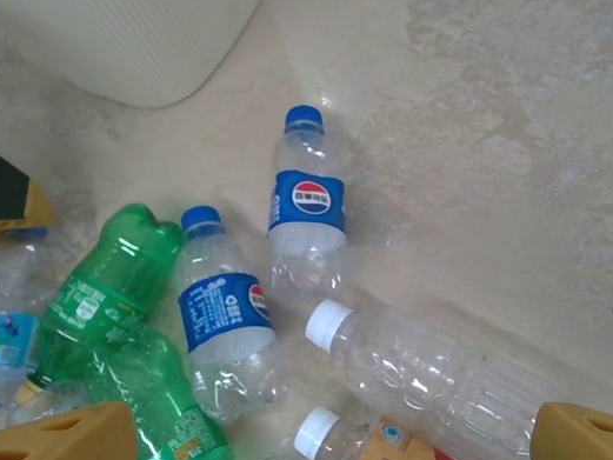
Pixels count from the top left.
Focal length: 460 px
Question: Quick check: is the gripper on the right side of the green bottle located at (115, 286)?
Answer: Yes

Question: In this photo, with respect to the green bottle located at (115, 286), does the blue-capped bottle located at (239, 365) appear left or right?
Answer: right

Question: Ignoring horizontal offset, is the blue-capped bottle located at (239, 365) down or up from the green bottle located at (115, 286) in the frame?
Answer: down

